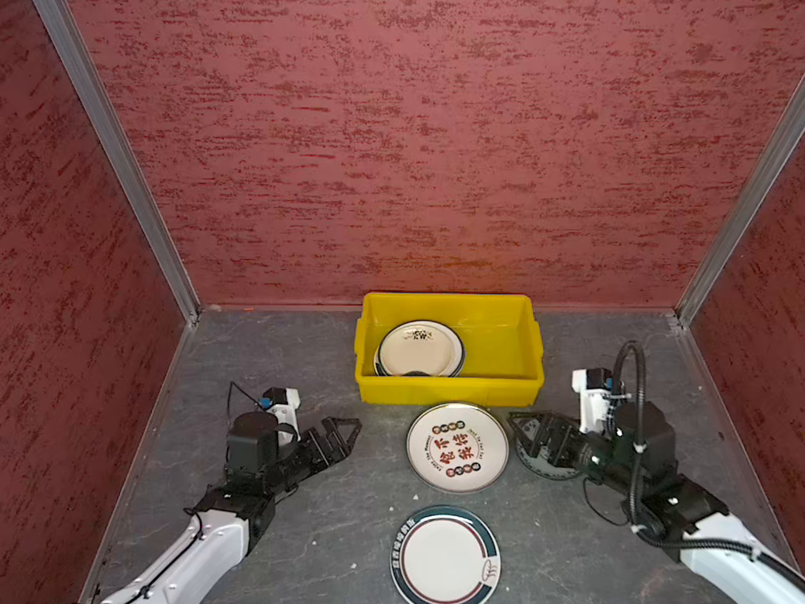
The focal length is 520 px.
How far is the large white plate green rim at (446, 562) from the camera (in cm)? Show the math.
Actual size ≈ 18.3 cm
Endpoints: (406, 602), (486, 522)
Size in the image = √((486 − 406)² + (602 − 522)²) = 113 px
Distance = focal length × actual size / size in the image = 520 × 18.3 / 113 = 84.2 cm
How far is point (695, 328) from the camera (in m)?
1.289
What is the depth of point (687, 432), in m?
1.041
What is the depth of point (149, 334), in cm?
109.4
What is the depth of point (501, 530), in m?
0.903
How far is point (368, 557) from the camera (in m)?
0.869
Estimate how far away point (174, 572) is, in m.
0.500
